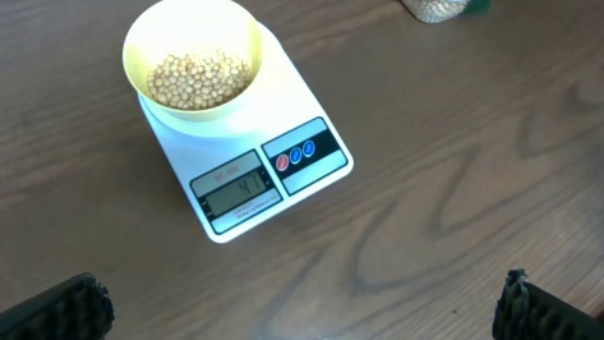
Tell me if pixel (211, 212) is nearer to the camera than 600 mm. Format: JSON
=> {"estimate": true}
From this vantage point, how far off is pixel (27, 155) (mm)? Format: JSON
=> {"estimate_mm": 385}
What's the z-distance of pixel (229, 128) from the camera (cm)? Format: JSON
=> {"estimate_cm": 37}
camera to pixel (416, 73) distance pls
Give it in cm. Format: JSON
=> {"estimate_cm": 46}
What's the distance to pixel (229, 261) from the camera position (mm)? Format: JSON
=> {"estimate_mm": 368}
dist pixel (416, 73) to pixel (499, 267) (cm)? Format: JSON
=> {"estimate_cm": 22}
